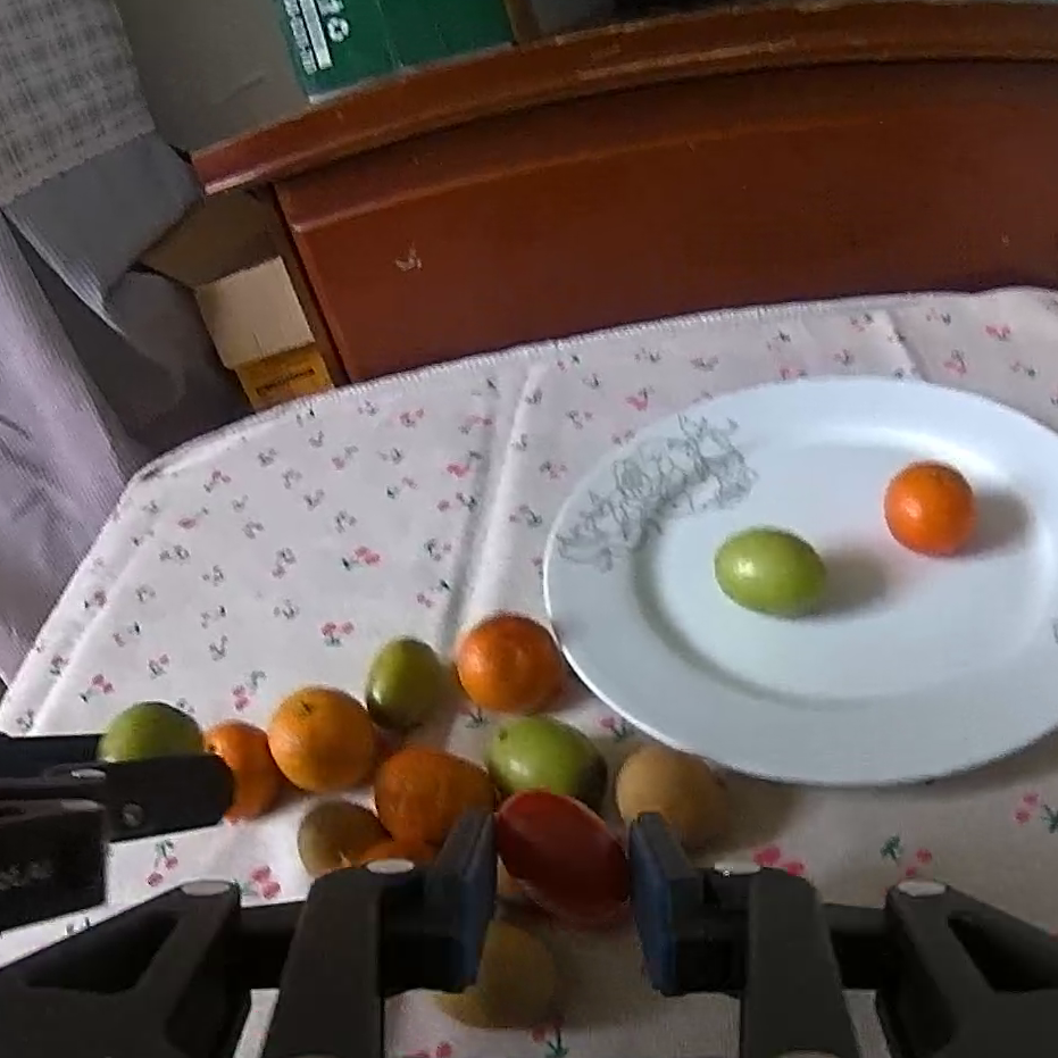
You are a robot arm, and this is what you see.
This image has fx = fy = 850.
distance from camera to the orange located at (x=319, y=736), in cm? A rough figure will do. Around 25 centimeters
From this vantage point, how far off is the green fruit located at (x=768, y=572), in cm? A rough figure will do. Around 25 centimeters
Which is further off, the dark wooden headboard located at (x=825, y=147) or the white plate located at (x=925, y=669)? The dark wooden headboard
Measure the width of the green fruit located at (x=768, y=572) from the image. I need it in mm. Around 37 millimeters
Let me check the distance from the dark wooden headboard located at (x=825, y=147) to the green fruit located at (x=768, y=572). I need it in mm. Around 250 millimeters
